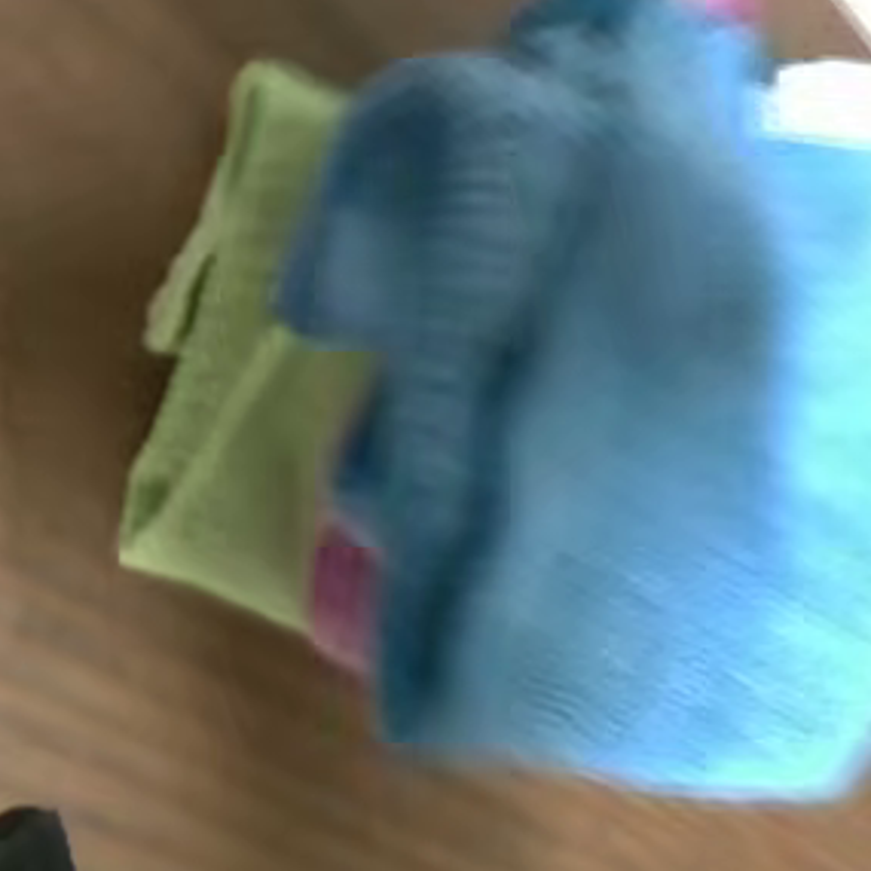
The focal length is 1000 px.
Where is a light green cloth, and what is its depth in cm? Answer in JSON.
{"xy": [261, 398], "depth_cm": 19.4}
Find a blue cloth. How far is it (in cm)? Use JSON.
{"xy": [759, 551], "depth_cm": 13.5}
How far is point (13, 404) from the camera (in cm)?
18.9
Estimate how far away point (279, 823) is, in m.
0.227
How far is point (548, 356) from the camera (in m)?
0.141
